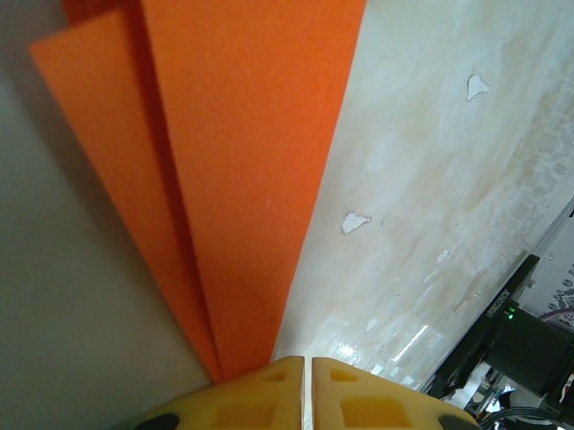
* **sideways offset of the orange sheet seen at <253, 73> from fingertips (inches; count right as positive):** -0.3
* **estimated depth of the orange sheet seen at <253, 73> (inches):** 1.8
